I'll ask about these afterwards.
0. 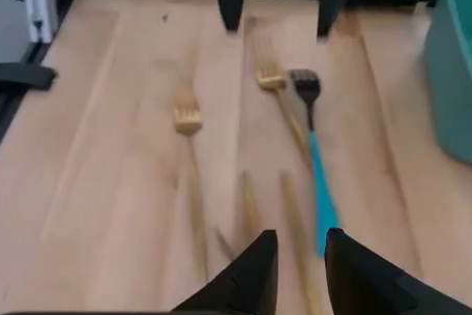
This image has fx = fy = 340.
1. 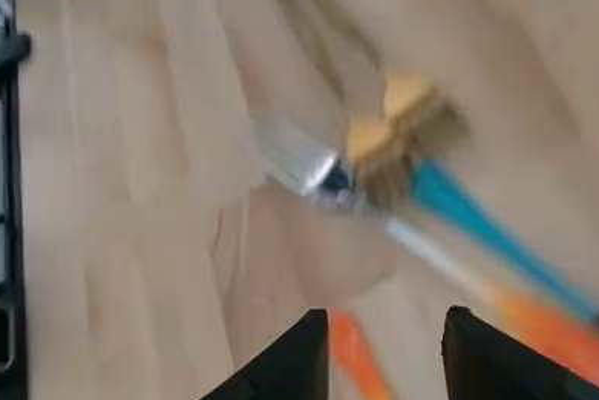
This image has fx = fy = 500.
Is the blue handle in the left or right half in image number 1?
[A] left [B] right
B

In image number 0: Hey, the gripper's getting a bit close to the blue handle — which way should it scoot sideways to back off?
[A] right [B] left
B

